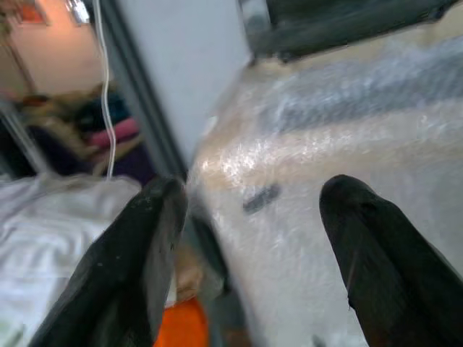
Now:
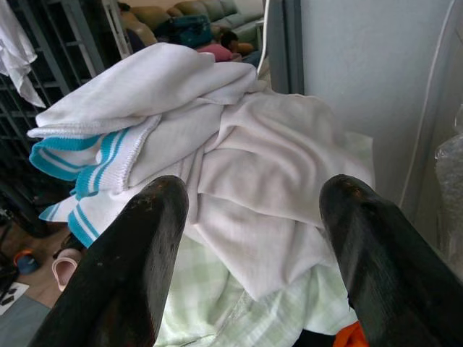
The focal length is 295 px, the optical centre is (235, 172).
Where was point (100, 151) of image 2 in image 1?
out of view
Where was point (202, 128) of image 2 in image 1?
out of view
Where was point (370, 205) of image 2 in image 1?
on the gripper
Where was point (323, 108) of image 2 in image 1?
[117, 191]
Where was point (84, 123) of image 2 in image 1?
out of view
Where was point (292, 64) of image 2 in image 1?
[159, 144]
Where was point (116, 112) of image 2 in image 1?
out of view
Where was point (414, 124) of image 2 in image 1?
hidden
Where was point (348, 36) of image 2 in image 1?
[194, 116]
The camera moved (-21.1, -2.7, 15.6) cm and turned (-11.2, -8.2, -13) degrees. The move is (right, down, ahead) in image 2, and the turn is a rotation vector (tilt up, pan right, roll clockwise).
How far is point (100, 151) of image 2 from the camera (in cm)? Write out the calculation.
In image 1: out of view, so can't triangulate
Depth by eye ≈ 20.0 cm
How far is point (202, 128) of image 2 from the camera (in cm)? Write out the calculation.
In image 1: out of view, so can't triangulate
Depth by eye ≈ 22.2 cm
